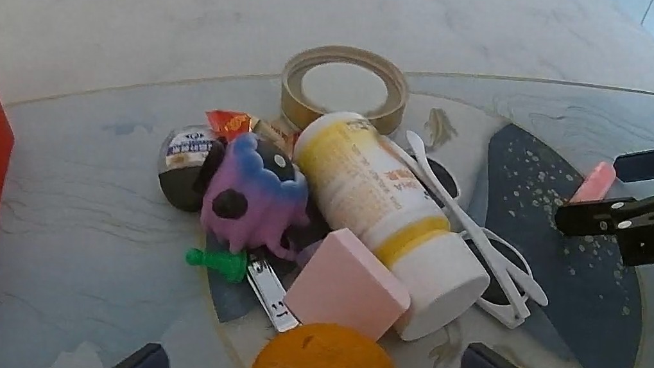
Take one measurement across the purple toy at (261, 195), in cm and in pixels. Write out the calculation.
True span ≈ 4.5 cm
Edges: (239, 251), (279, 150)
Apparent span = √((279 - 239)² + (251 - 150)²) = 109 px
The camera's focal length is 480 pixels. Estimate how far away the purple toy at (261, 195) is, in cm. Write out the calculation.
Distance = focal length × true span / apparent span = 480 × 4.5 / 109 = 19.8 cm
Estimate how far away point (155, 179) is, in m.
0.248
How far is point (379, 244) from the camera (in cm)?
18.8
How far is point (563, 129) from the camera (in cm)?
31.1
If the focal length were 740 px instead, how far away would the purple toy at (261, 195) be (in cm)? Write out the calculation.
Distance = focal length × true span / apparent span = 740 × 4.5 / 109 = 30.6 cm
